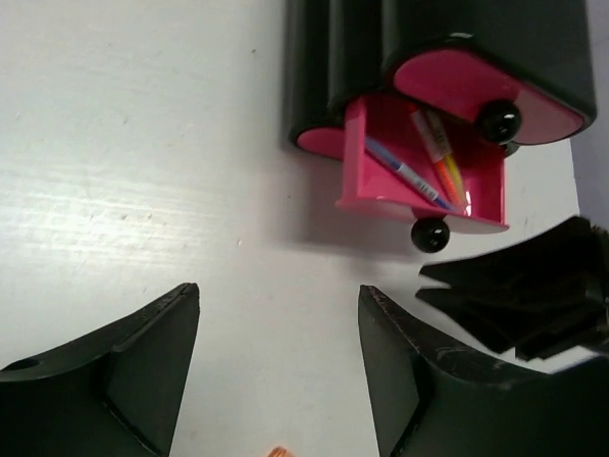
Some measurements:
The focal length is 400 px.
For the fingers to line up with the light-blue pen, the hand should shift 7.4 centimetres right.
